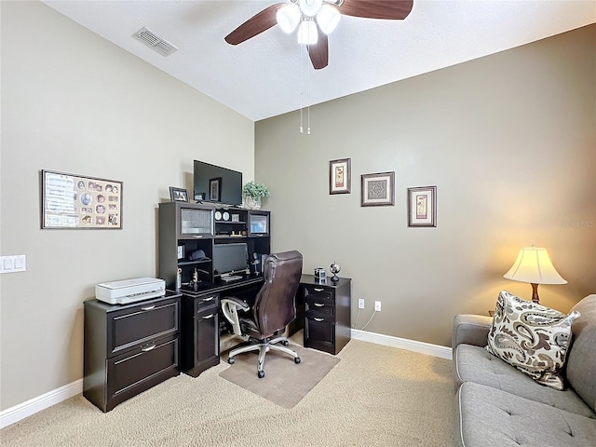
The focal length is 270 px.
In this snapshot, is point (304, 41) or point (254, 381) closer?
point (304, 41)

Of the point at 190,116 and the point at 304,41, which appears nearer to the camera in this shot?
the point at 304,41

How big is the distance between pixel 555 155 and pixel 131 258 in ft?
12.9

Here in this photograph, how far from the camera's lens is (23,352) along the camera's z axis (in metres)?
1.91

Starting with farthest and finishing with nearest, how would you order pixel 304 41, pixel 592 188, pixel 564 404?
pixel 592 188 > pixel 304 41 > pixel 564 404

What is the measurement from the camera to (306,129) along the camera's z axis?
3.64 meters

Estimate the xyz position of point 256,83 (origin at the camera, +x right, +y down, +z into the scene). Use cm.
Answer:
(-47, -159, 304)

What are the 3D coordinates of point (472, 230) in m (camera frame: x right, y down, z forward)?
(1.74, 0.07, 2.67)

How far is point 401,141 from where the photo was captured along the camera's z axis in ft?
9.92

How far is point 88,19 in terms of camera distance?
2154 mm

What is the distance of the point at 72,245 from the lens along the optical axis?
2.16 m

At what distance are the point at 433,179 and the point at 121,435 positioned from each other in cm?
336

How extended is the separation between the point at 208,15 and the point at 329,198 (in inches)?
86.5

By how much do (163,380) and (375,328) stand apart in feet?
7.35

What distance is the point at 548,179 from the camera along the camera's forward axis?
7.79 feet

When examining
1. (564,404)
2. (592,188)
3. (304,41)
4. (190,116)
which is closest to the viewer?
(564,404)

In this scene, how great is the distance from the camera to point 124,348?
2.05 metres

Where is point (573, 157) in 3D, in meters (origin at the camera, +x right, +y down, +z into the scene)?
(2.34, -0.56, 2.29)

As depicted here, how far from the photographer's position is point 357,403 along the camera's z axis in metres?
2.06

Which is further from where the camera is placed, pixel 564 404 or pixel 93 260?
pixel 93 260

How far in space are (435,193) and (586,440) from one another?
6.95 feet

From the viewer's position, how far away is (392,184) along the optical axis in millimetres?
3066

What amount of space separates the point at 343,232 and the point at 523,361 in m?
2.04
